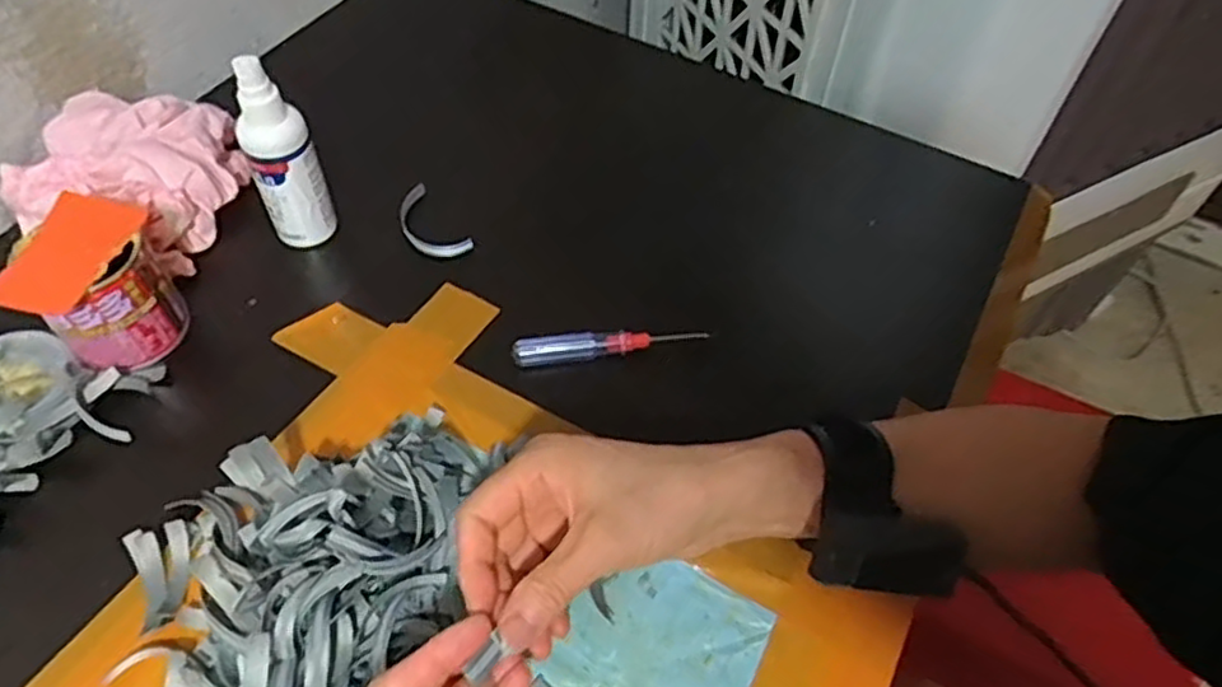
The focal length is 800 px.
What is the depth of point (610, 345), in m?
0.480
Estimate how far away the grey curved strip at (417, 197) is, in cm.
54.8
